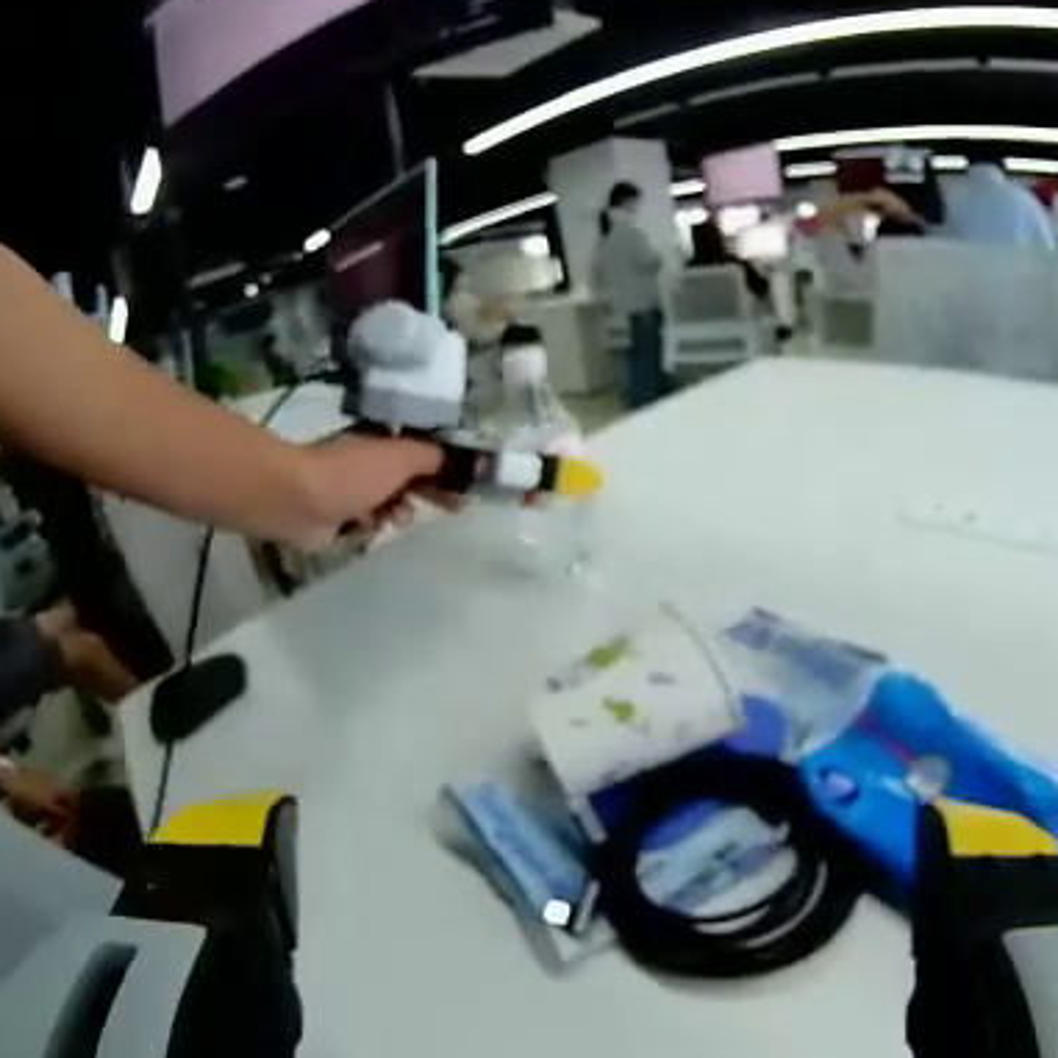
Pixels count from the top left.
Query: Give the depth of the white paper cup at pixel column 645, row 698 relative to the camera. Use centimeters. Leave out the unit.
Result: 23.7
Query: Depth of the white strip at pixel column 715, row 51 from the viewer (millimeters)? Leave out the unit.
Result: 2906
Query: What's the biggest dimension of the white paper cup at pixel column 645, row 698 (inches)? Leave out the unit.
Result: 3.3
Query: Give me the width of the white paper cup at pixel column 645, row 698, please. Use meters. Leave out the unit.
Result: 0.057
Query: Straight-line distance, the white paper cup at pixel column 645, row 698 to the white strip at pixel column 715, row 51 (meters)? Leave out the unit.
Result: 4.469
